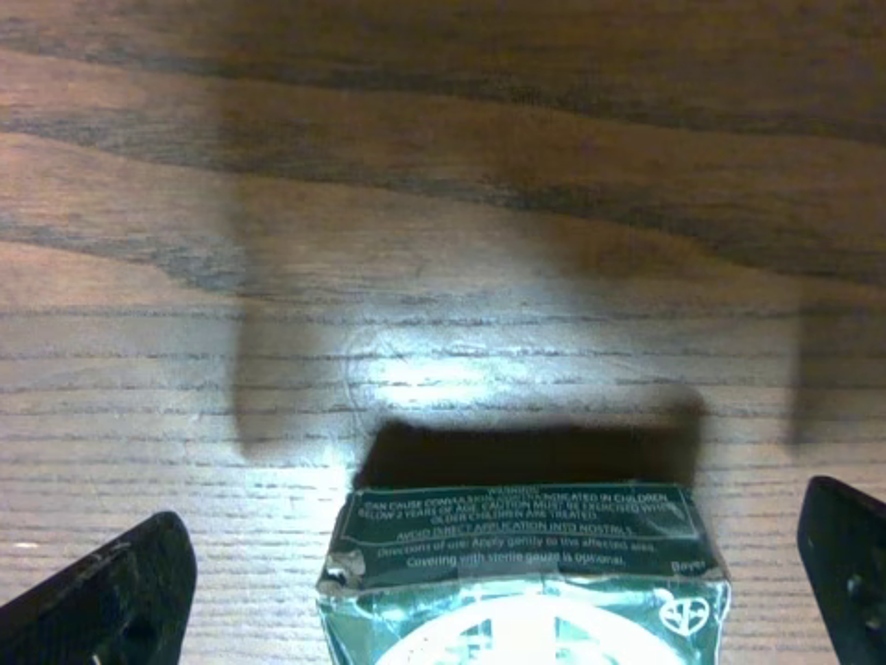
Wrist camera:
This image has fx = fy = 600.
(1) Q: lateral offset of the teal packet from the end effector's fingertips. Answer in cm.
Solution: right by 0.7
